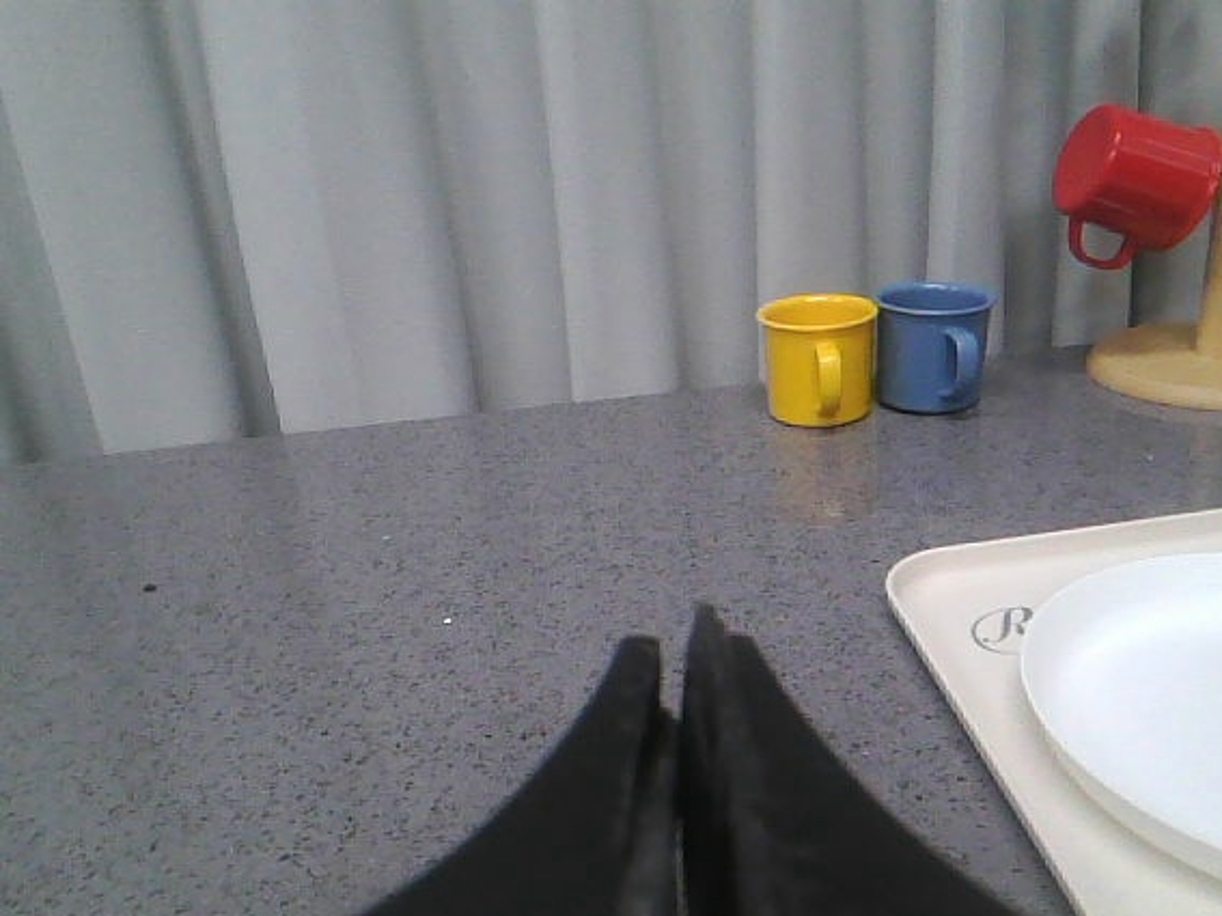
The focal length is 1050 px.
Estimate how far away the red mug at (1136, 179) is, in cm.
62.3
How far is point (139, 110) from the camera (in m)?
0.64
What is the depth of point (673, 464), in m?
0.64
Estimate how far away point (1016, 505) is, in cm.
55.6
